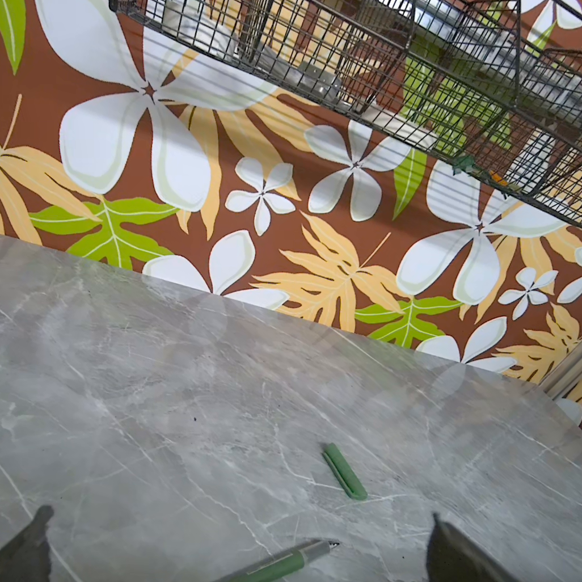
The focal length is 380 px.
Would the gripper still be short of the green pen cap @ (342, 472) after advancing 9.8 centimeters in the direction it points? yes
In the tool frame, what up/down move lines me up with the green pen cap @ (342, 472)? down by 20.4 centimeters
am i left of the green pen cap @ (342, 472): yes
